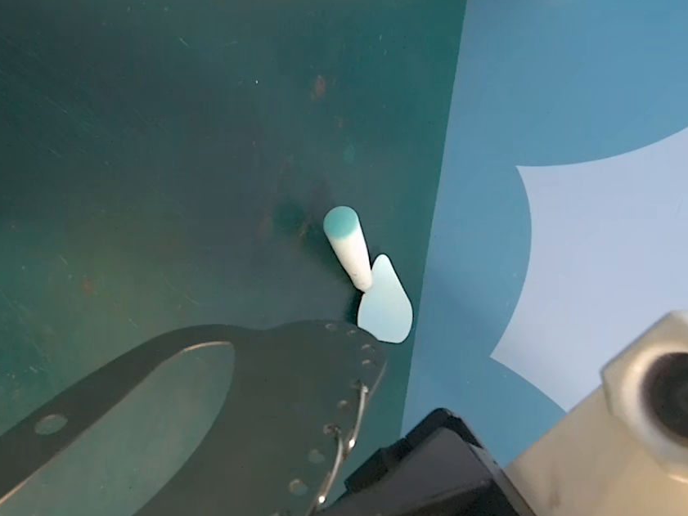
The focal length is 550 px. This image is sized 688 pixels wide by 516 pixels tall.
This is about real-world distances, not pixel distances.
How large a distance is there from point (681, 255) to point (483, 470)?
52.6 centimetres

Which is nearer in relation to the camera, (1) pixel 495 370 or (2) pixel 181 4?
(2) pixel 181 4

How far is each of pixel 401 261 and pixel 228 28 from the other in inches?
12.73

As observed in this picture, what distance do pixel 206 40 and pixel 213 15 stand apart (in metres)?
0.014

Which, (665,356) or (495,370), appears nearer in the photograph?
(665,356)

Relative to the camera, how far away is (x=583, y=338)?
0.632m

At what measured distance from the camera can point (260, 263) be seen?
348 millimetres

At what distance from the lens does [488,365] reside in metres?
0.665

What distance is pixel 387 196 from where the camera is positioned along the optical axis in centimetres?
51.6

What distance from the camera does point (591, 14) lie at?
638 mm

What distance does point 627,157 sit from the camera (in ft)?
2.041

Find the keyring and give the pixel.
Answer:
[214, 504]

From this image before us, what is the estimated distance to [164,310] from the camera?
0.278m

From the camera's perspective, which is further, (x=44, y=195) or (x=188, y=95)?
(x=188, y=95)

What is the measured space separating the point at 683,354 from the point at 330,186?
0.967 ft

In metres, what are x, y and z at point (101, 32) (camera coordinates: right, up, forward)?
(-0.103, 0.088, 0.219)

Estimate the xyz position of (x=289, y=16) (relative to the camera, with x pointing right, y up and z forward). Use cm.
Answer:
(-3.6, 14.0, 33.8)

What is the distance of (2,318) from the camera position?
7.89 inches
